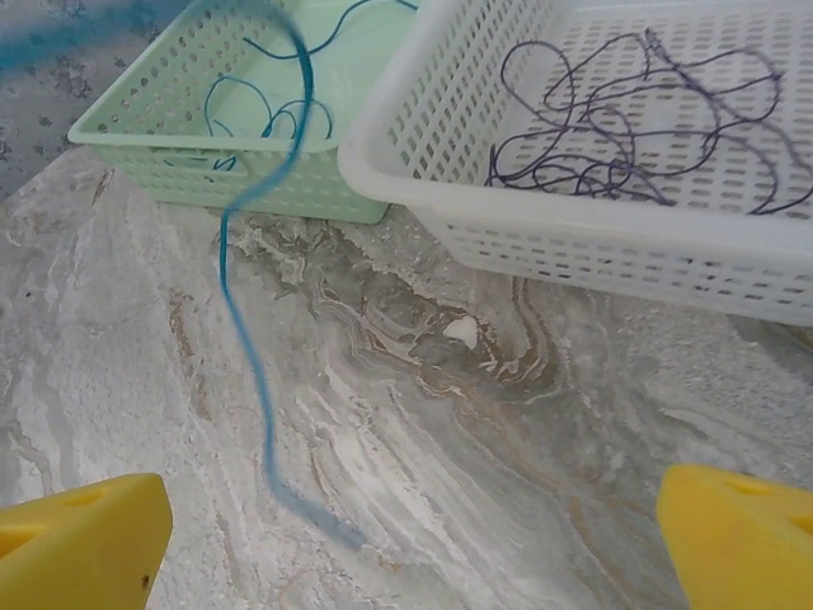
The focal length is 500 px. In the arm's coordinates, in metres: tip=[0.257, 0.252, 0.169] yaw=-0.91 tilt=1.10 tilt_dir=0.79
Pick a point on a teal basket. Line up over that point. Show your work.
Teal basket: pixel (125, 117)
Going straight down, the gripper lands at: (508, 592)
Gap right in the image ≈ -0.262 m
Gap up in the image ≈ 0.352 m
Image right, in the arm's axes = (cos(yaw), sin(yaw)) = (cos(-0.91), sin(-0.91)) = (0.614, -0.790)
Image up, in the arm's axes = (-sin(yaw), cos(yaw)) = (0.790, 0.614)
Move = gap right × image right + gap up × image up = -0.262 × (0.614, -0.790) + 0.352 × (0.790, 0.614) = (0.117, 0.423) m
New position = tip + move = (0.257, 0.252) + (0.117, 0.423) = (0.374, 0.675) m
Distance to move = √(0.117² + 0.423²) = 0.439 m
Lined up before the move (within 0.02 m)? 0.439 ≥ 0.02, so no
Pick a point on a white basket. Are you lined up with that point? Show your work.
White basket: pixel (413, 151)
Going straight down, the gripper lands at: (508, 592)
Gap right in the image ≈ -0.014 m
Gap up in the image ≈ 0.203 m
Image right, in the arm's axes = (cos(yaw), sin(yaw)) = (cos(-0.91), sin(-0.91)) = (0.614, -0.790)
Image up, in the arm's axes = (-sin(yaw), cos(yaw)) = (0.790, 0.614)
Move = gap right × image right + gap up × image up = -0.014 × (0.614, -0.790) + 0.203 × (0.790, 0.614) = (0.152, 0.136) m
New position = tip + move = (0.257, 0.252) + (0.152, 0.136) = (0.409, 0.388) m
Distance to move = √(0.152² + 0.136²) = 0.204 m
Lined up (within 0.02 m)? 0.204 ≥ 0.02, so no
